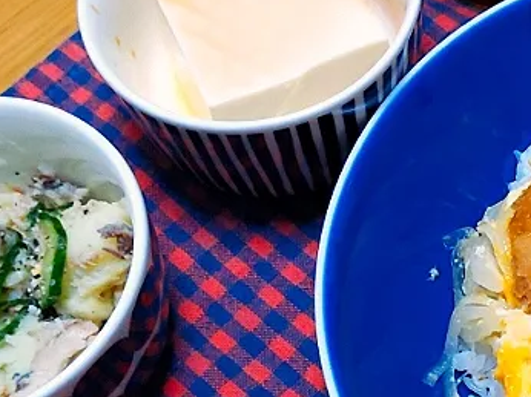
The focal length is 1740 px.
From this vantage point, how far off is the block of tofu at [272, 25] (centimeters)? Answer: about 44.8 centimeters
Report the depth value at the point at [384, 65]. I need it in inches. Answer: about 17.0 inches
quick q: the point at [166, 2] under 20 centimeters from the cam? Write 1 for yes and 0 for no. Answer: 0
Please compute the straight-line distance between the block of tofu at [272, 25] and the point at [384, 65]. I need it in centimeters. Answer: about 3.7 centimeters
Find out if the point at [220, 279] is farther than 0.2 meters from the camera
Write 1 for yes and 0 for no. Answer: 1
